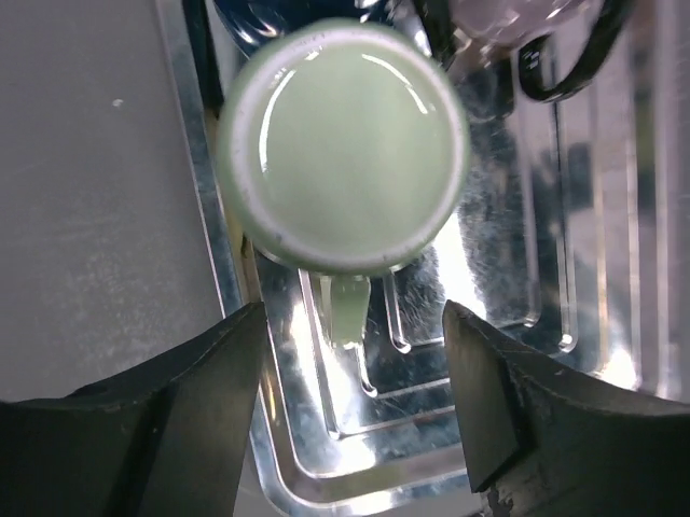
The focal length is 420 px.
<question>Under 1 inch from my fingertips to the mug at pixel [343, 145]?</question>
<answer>nope</answer>
